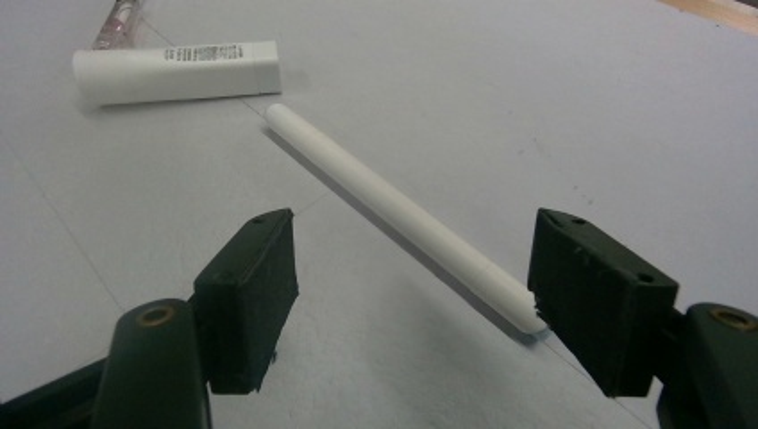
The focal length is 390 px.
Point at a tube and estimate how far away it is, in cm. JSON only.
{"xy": [172, 68], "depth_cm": 17.6}
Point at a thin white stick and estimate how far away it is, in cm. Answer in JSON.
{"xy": [394, 210], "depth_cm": 15.0}
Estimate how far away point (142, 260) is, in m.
0.140
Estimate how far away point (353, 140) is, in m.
0.184
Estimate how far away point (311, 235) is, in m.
0.151
